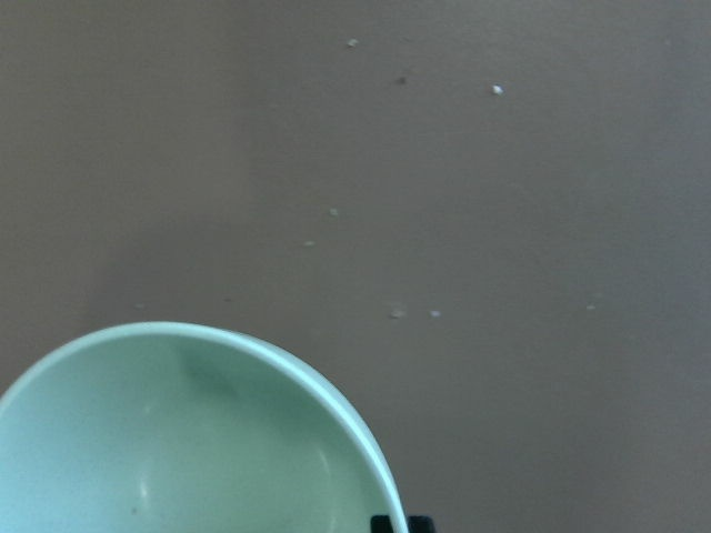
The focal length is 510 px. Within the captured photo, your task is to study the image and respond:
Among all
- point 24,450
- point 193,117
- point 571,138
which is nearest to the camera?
point 24,450

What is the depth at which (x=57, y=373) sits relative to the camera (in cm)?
17.3

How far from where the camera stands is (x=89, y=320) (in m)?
0.230

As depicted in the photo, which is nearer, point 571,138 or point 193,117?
point 571,138

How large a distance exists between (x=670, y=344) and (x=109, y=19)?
268 millimetres

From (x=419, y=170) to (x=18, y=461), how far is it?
6.95 inches

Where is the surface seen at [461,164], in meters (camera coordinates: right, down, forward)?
(0.041, -0.040, 0.203)

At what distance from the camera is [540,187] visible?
0.198 m

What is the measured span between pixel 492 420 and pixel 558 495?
3.7 cm

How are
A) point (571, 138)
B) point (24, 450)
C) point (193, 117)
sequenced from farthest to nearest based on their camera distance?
1. point (193, 117)
2. point (571, 138)
3. point (24, 450)

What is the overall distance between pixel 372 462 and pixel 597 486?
0.283 feet

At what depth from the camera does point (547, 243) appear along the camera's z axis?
19.8 centimetres

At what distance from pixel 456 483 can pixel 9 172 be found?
24.0 centimetres

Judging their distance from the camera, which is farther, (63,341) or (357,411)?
(63,341)

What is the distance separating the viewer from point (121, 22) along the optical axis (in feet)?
0.743

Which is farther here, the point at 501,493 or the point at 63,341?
the point at 63,341

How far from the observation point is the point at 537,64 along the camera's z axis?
0.198 metres

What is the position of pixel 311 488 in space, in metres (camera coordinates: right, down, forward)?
(-0.017, 0.083, 0.191)

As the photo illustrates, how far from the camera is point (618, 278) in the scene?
0.193 meters

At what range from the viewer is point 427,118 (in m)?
0.205

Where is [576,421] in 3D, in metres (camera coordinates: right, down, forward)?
(0.084, 0.060, 0.196)

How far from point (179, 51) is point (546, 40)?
15.2 cm

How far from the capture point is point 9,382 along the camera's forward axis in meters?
0.238
